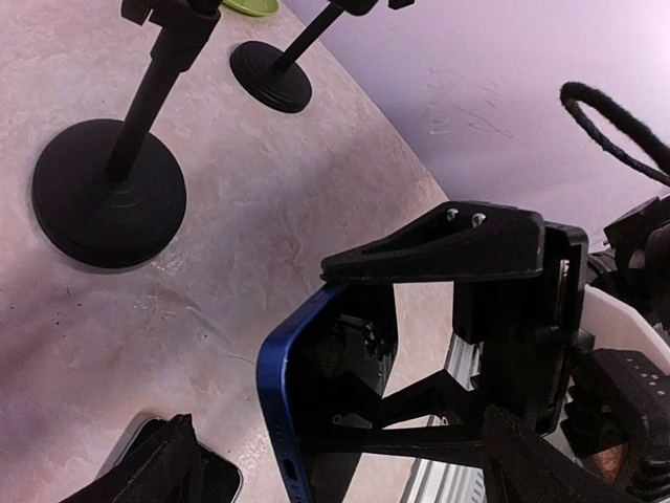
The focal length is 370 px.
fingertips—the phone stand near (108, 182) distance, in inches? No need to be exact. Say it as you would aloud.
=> Eight inches
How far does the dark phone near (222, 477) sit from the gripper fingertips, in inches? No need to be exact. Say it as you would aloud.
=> Five inches
